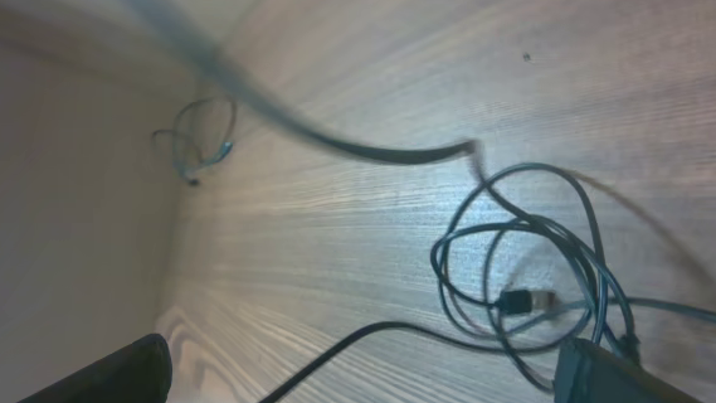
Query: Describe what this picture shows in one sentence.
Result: A dark cable with a small metal-tipped connector lies loosely coiled on a wood-grain surface, with another small loop of cord farther back and dark gripper tips at the bottom edge.
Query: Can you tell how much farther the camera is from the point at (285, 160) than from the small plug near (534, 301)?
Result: 291 millimeters.
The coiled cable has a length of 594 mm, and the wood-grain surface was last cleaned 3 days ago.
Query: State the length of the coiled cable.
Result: The coiled cable is 594 mm long.
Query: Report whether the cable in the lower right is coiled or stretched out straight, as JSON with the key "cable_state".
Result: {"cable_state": "coiled"}
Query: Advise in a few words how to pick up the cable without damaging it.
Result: Grip gently, and don't yank or kink it.
